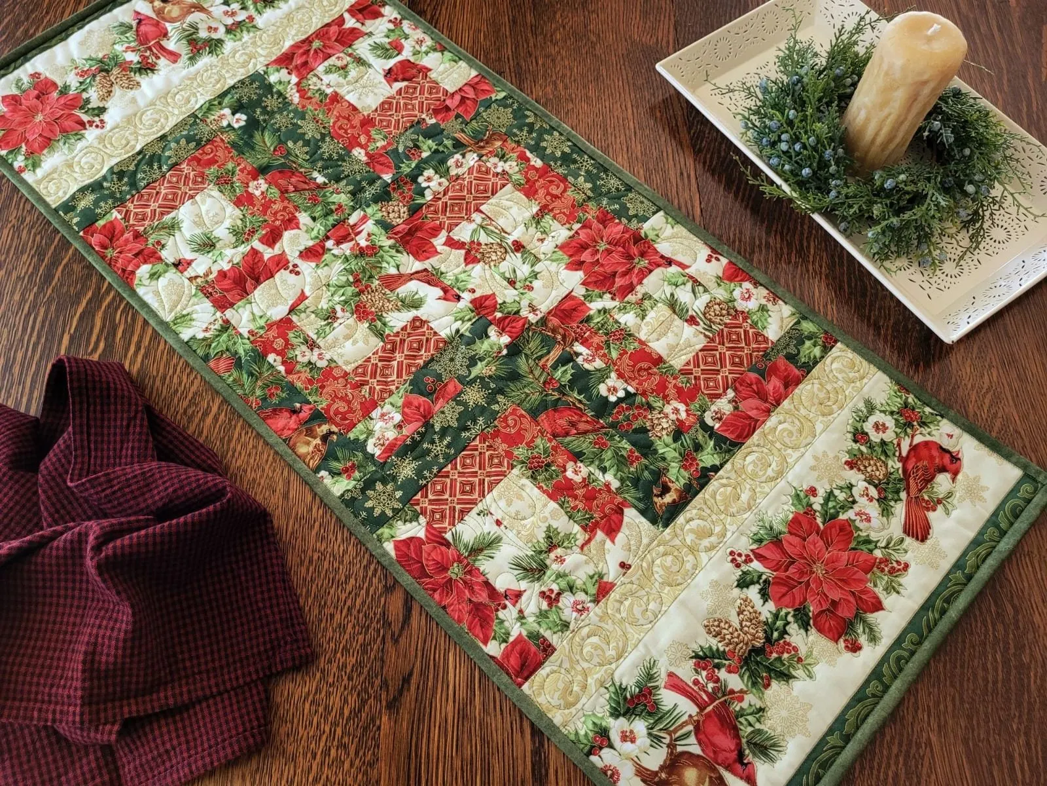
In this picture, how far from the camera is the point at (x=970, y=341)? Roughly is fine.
Close to 0.93 metres.
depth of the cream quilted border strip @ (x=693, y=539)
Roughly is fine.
Depth: 0.86 metres.
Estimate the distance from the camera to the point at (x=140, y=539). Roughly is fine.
Close to 0.78 metres.
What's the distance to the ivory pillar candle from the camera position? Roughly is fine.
Maybe 0.85 metres.
